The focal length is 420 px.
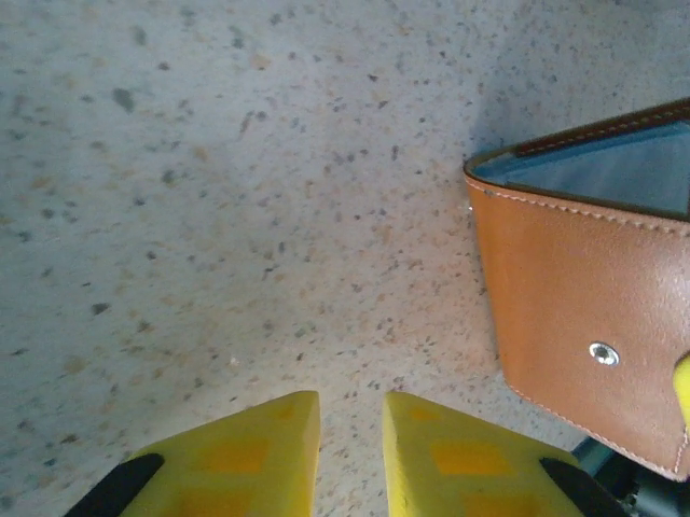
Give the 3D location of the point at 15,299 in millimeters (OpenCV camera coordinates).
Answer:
(-57, 7, 72)

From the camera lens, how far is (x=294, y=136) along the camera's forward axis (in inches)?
4.00

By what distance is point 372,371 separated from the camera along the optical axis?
137 mm

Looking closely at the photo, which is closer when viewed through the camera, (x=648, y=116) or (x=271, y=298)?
(x=271, y=298)

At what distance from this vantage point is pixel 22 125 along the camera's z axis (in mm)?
68

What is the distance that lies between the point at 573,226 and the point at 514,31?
8.3cm

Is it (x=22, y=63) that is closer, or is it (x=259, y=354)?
(x=22, y=63)

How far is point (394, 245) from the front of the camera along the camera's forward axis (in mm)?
132

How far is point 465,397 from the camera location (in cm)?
18.0

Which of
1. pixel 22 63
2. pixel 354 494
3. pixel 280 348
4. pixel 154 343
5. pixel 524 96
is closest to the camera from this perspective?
pixel 22 63

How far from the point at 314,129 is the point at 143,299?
0.056 metres

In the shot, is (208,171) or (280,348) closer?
(208,171)

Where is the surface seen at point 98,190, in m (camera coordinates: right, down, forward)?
(-0.046, -0.013, 0.077)

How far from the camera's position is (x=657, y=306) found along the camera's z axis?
10.7 centimetres

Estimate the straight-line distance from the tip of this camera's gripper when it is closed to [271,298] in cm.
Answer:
3.4

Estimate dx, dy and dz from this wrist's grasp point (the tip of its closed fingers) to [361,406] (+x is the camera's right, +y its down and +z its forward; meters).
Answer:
(0.004, 0.015, 0.044)

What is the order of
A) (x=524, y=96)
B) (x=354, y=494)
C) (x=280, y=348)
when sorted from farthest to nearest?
1. (x=524, y=96)
2. (x=354, y=494)
3. (x=280, y=348)

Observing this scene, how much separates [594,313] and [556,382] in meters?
0.042

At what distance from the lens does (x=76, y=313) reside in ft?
0.258

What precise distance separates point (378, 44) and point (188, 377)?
9.8cm

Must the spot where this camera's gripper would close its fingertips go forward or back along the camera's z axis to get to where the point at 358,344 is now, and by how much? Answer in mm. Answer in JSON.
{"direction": "forward", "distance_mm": 37}

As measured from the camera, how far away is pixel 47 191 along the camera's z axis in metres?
0.072

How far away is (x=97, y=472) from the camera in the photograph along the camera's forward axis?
87mm

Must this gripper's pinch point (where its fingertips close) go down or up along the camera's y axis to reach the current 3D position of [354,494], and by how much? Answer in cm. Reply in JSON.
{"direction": "down", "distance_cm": 4.8}

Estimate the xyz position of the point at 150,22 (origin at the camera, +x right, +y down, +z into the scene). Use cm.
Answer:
(-3.6, -4.4, 7.7)

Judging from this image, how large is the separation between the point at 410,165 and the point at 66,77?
0.090 meters
